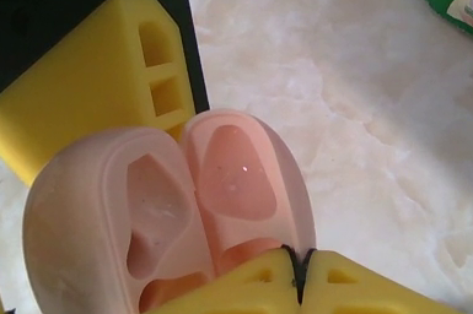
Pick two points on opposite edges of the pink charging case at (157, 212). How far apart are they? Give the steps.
Real size ~ 5.0 cm
Endpoints: (28, 275), (287, 151)
Apparent size = sqrt((287 - 28)**2 + (275 - 151)**2) = 287 px
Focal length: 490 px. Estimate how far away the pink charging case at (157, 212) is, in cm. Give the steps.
Distance from the camera = focal length * real size / apparent size = 490 * 5.0 / 287 = 8.5 cm
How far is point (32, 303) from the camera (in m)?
0.261
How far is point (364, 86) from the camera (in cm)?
27.9
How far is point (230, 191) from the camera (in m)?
0.092
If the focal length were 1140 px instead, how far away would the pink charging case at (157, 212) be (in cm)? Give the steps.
Distance from the camera = focal length * real size / apparent size = 1140 * 5.0 / 287 = 19.9 cm
